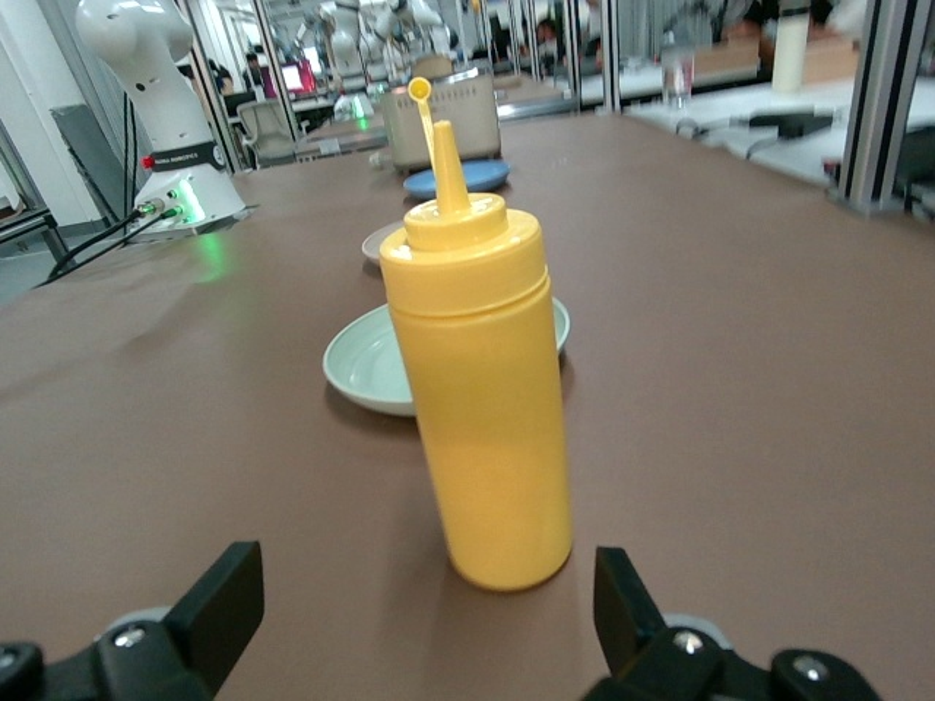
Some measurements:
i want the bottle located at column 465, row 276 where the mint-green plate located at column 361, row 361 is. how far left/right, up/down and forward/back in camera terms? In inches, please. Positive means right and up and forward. (-3.5, -1.2, 11.4)
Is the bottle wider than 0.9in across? yes
